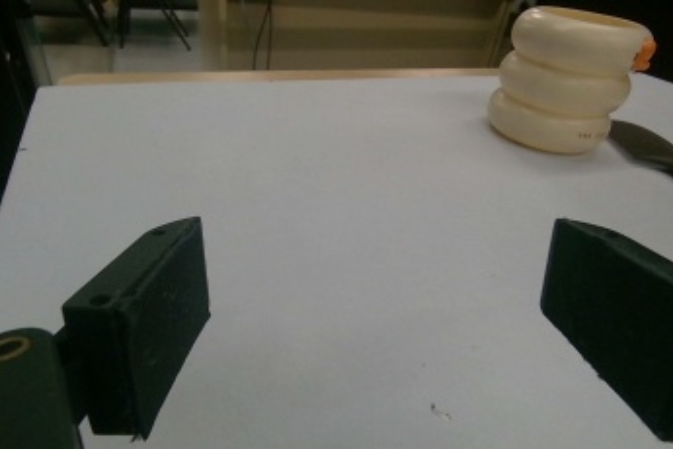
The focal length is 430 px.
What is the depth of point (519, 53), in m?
0.34
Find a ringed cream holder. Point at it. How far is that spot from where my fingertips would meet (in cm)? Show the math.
Where the fingertips would meet: pixel (367, 262), depth ~ 11.4 cm
Ringed cream holder: pixel (580, 47), depth ~ 30.8 cm
Forward = object depth - fingertip depth = 30.8 - 11.4 = 19.4 cm
Right of the fingertips ~ 17.3 cm
Down from the fingertips ~ -14.4 cm
Total distance = sqrt(forward**2 + right**2 + down**2) = sqrt(19.4**2 + 17.3**2 + (-14.4)**2) = 29.7 cm
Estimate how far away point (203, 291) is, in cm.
9.7
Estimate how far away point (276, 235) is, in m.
0.23
